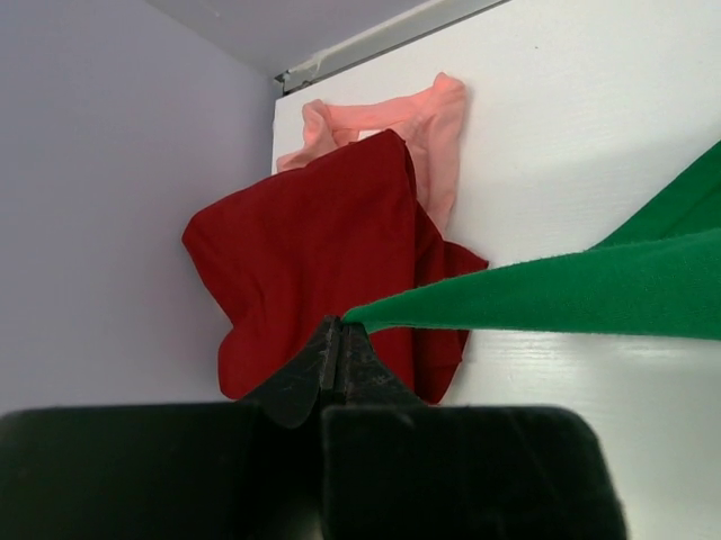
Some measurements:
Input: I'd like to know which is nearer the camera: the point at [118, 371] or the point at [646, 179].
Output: the point at [646, 179]
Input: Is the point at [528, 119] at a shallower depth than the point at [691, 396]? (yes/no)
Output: no
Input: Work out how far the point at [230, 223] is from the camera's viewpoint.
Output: roughly 0.400 m
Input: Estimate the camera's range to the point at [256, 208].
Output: roughly 0.378 m
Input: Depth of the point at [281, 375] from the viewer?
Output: roughly 0.094 m
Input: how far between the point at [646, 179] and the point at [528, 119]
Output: roughly 0.096 m
